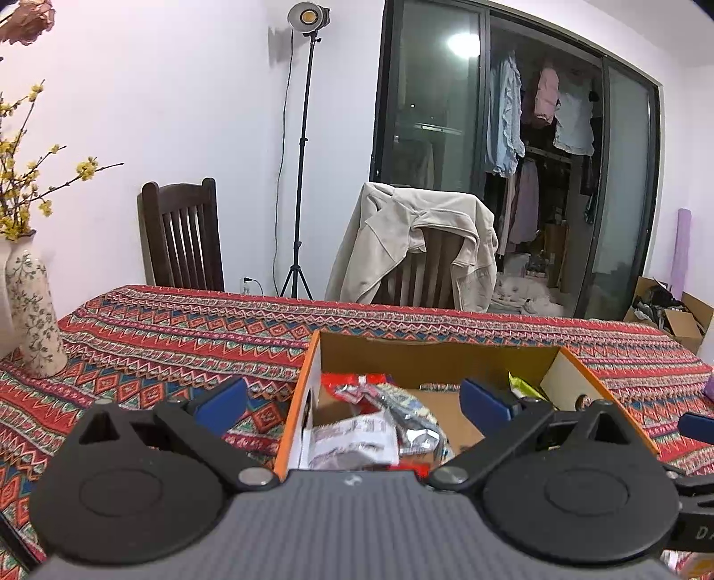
What is the depth value of the point at (518, 108) in cm? Number only.
208.1

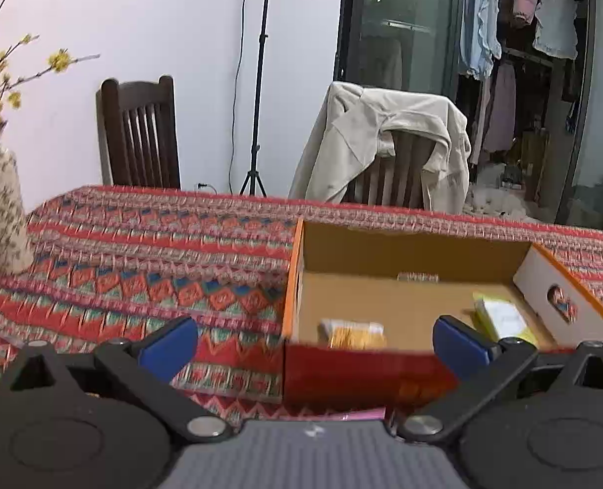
What is the depth value of the point at (317, 60) in cm? Number only.
171.3

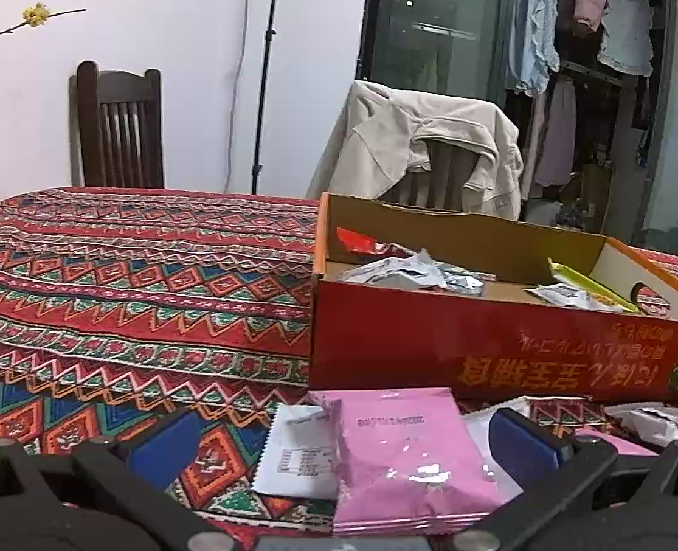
What is the depth value of the point at (571, 483) in cm? Number only.
7.2

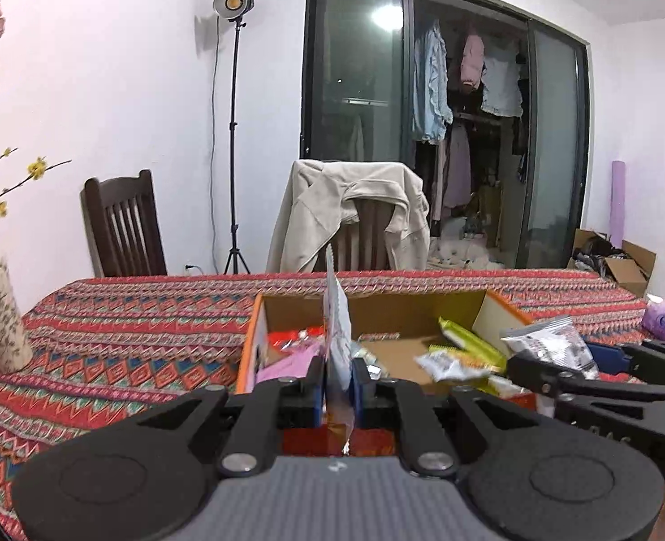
What is the depth value of the point at (534, 64) in cm? Number only.
182.2

